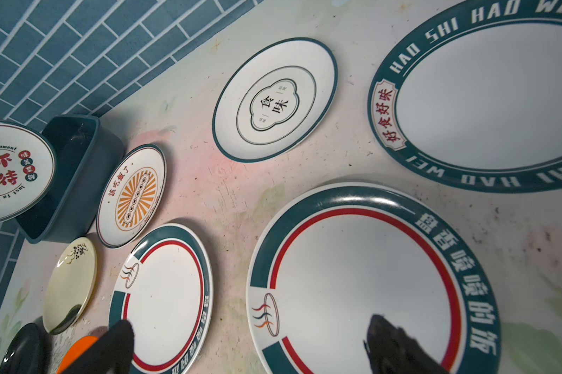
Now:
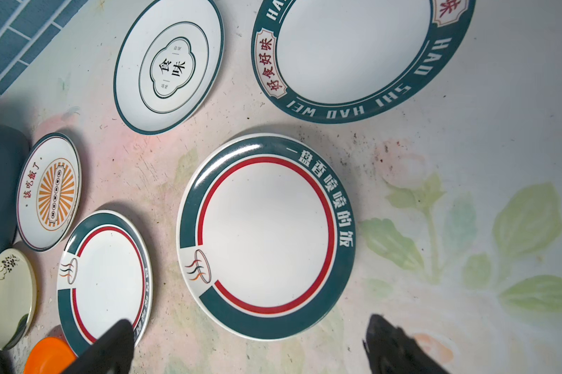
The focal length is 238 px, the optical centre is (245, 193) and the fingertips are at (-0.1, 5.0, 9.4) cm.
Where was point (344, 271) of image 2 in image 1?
out of view
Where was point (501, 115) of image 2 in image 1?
out of view
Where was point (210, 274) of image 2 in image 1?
[279, 327]
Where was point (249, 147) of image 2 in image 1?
[350, 195]
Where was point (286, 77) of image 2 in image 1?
[406, 130]
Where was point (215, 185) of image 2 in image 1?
[301, 228]
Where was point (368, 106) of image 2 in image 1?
[525, 179]
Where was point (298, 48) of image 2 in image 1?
[424, 103]
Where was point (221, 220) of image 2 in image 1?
[301, 268]
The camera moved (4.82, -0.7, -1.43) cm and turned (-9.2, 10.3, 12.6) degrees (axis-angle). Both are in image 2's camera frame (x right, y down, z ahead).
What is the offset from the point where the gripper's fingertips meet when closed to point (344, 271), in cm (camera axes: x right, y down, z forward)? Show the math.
Same point in image 1: out of view, so can't triangulate
Estimated depth ≈ 19.4 cm
Right of the camera ≈ 8.1 cm
Down from the camera ≈ 5.9 cm
Offset = (right, down, depth) − fingertips = (8.1, 5.9, 19.4) − (-0.1, 5.0, 9.4) = (8.2, 0.9, 10.0) cm
Would the fingertips close on that exact spot? no
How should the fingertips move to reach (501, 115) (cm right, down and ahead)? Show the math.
Same point in image 1: out of view, so can't triangulate
Estimated depth ≈ 17.8 cm
Right of the camera ≈ 19.2 cm
Down from the camera ≈ -5.6 cm
Offset = (right, down, depth) − fingertips = (19.2, -5.6, 17.8) − (-0.1, 5.0, 9.4) = (19.3, -10.6, 8.4) cm
Would the fingertips close on that exact spot? no
